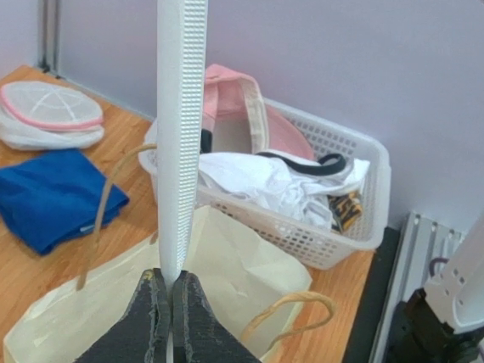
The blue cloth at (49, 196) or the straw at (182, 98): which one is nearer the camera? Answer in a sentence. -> For the blue cloth at (49, 196) versus the straw at (182, 98), closer to the camera is the straw.
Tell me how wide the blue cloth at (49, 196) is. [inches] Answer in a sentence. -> The physical width of the blue cloth at (49, 196) comes out to 6 in.
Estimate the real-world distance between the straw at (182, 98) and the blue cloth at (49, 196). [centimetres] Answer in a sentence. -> The direct distance between the straw at (182, 98) and the blue cloth at (49, 196) works out to 67 cm.
